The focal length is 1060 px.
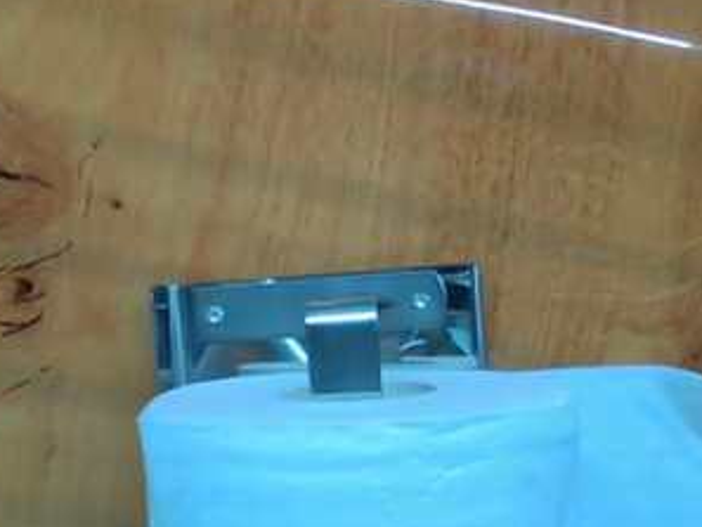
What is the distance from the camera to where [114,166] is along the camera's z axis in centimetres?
34.2

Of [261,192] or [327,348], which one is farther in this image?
[261,192]

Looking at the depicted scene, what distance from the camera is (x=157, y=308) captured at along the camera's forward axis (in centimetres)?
33.5

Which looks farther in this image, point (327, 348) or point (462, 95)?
point (462, 95)

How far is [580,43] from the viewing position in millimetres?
341

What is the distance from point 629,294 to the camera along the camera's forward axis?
0.338 m

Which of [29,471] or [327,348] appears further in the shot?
[29,471]

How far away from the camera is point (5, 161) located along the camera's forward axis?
1.123 ft

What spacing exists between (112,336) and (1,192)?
0.057 m

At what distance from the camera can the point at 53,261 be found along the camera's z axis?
0.341 meters

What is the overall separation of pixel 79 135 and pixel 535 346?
0.159 meters

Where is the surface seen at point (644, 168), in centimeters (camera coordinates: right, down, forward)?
(9.4, -3.0, 33.9)

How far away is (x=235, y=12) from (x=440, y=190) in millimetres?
86

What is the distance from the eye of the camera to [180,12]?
1.124ft

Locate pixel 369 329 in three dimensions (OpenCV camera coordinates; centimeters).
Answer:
(0.5, 1.6, 26.2)

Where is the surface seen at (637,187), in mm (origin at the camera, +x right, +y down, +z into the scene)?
(91, -24, 339)

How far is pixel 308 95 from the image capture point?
0.342 m

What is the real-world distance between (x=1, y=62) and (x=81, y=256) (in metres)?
0.065

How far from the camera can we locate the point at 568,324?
0.338 metres

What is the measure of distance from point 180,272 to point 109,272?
0.022m

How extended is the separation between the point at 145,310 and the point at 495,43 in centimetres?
14.0
